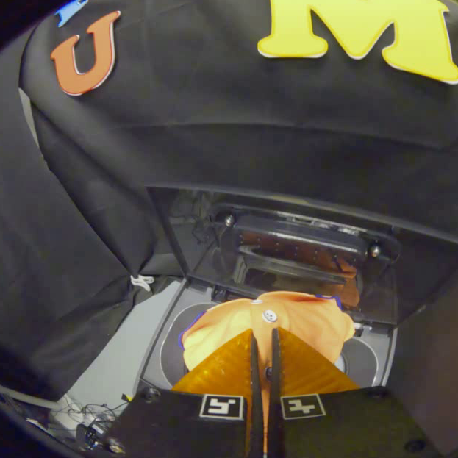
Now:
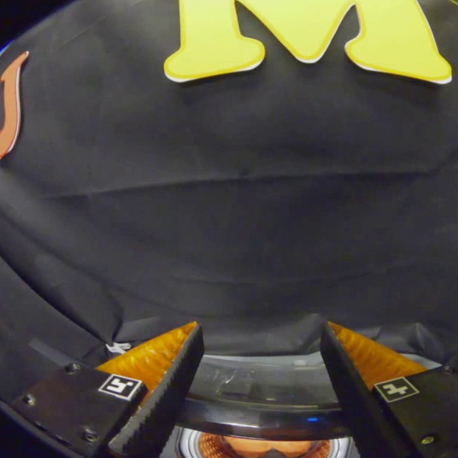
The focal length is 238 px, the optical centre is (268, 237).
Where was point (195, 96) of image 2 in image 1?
[275, 67]
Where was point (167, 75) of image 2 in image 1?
[260, 51]
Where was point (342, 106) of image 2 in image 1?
[376, 89]
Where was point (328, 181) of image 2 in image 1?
[360, 140]
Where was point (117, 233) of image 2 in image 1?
[181, 162]
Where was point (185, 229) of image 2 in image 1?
[243, 162]
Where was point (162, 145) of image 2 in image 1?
[244, 96]
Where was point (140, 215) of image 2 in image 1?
[208, 147]
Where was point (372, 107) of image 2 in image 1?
[397, 93]
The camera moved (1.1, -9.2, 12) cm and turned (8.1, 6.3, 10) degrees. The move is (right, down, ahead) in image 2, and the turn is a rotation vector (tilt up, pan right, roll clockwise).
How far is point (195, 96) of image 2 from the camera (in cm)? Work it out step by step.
In image 1: (275, 67)
Lens distortion: too large to triangulate
Depth ≈ 22.9 cm
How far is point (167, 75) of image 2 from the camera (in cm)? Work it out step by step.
In image 1: (260, 51)
Lens distortion: too large to triangulate
Depth ≈ 19.3 cm
